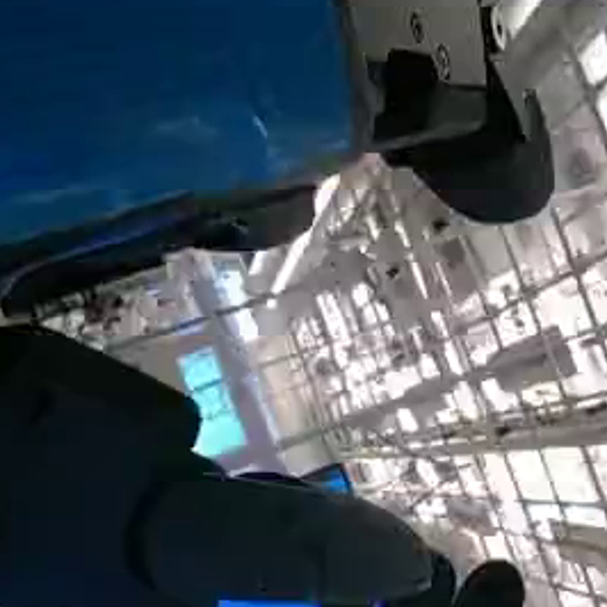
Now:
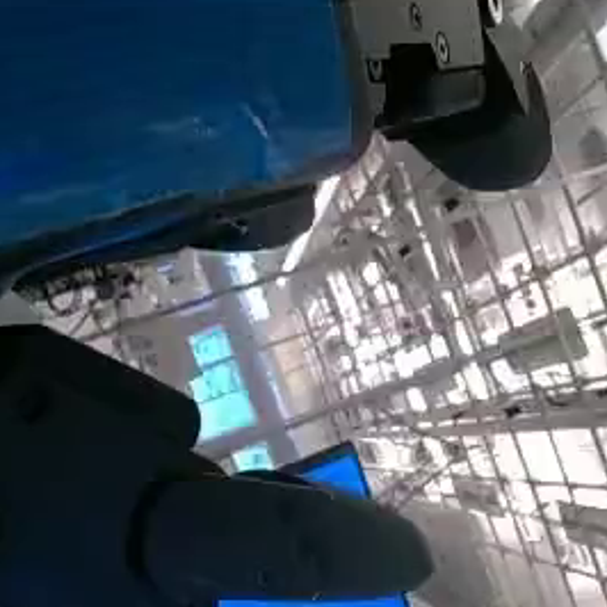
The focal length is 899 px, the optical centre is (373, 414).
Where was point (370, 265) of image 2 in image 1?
[359, 287]
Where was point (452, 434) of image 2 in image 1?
[443, 454]
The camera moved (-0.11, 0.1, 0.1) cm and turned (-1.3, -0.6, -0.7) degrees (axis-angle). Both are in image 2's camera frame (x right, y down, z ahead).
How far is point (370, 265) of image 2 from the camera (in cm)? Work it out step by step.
Match in image 1: (359, 287)
Lens distortion: small
Without the rotation = (359, 287) rotated by (1.3, 0.6, 0.7) degrees = (370, 266)
Parallax in y = 266 − 265 = 1 px, too small to triangulate
Depth ≈ 571.9 cm
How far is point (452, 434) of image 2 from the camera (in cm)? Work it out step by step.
Match in image 1: (443, 454)
Lens distortion: small
Without the rotation = (443, 454) rotated by (1.3, 0.6, 0.7) degrees = (452, 435)
Parallax in y = 435 − 434 = 1 px, too small to triangulate
Depth ≈ 584.1 cm
